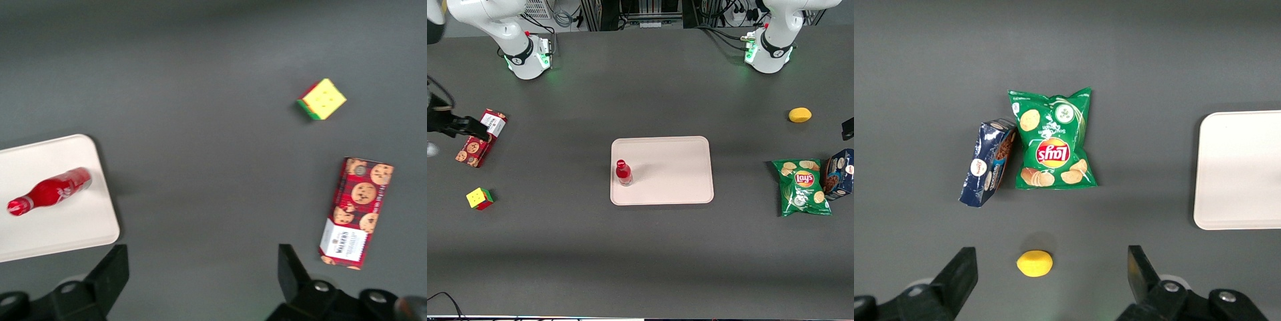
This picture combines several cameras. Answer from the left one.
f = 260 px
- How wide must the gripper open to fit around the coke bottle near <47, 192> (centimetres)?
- 5.1 cm
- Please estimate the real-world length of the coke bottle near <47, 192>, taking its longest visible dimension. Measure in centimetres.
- 17.8 cm
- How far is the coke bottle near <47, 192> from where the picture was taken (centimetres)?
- 47.1 cm
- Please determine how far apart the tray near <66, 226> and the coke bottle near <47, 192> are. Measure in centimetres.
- 18.7 cm
